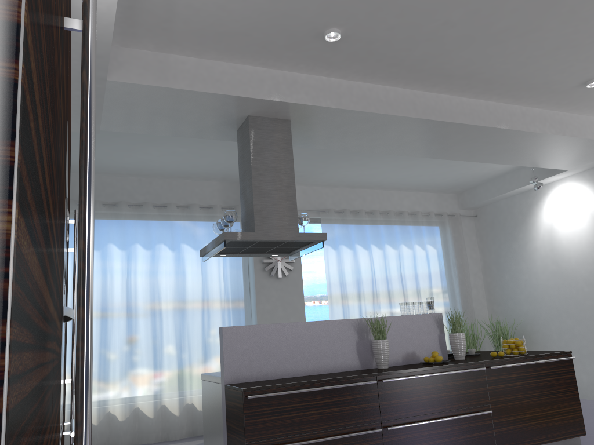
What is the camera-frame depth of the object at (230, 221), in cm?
460.2
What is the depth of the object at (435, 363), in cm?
460.3
